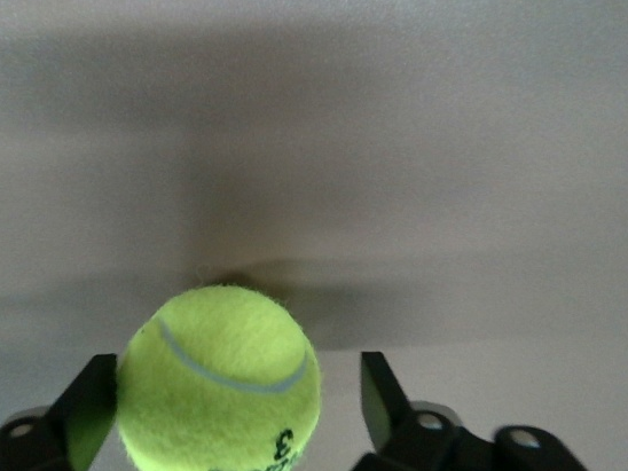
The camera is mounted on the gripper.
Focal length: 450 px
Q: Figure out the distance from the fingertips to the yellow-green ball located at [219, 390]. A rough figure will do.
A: about 4 cm
